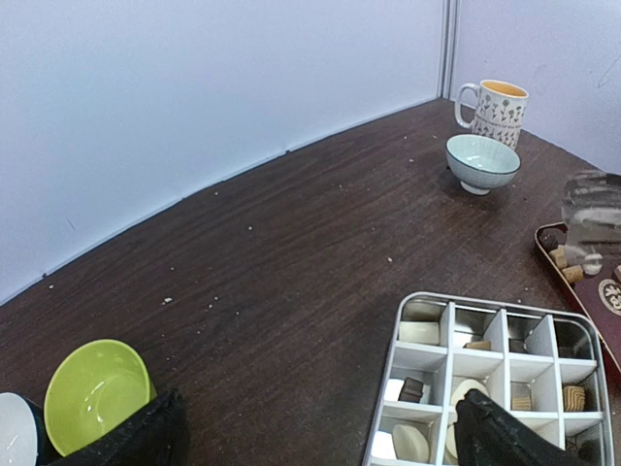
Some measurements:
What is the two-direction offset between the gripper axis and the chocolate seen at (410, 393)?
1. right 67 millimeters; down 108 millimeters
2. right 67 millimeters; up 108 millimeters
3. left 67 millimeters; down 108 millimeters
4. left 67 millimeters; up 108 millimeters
1
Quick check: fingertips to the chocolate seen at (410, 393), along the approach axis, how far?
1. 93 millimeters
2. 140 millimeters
1
